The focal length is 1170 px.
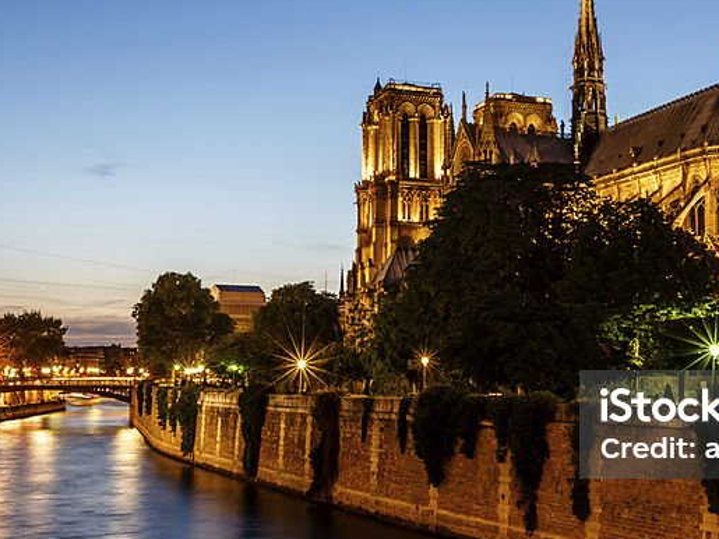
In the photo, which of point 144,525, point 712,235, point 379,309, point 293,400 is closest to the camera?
point 144,525

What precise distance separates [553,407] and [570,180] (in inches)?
633

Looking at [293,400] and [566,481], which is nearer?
[566,481]

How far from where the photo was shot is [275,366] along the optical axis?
253ft

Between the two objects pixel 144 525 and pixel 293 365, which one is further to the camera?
pixel 293 365

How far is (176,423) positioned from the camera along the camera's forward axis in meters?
70.4

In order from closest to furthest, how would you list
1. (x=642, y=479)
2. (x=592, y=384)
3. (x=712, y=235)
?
1. (x=642, y=479)
2. (x=592, y=384)
3. (x=712, y=235)

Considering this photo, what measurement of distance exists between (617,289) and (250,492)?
19989mm

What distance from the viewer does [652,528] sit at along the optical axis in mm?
27292

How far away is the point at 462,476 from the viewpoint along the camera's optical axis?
35.7 metres

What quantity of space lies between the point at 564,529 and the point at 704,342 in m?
9.99

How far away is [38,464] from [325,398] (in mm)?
27983

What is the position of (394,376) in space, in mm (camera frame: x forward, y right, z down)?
(51498, 1556, 4708)

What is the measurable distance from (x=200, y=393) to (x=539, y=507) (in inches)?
1528

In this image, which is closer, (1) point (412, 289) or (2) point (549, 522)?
(2) point (549, 522)

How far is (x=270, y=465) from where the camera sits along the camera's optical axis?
172 feet

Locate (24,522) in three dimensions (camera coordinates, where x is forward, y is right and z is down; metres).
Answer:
(43.31, -12.09, 9.18)

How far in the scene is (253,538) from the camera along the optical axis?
38763 millimetres

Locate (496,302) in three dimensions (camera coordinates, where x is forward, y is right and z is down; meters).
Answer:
(37.23, 4.39, 1.05)

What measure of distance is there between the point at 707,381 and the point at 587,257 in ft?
41.9

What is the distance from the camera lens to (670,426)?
1062 inches

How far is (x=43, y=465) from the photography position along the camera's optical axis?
6716cm

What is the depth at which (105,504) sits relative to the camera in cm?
4838
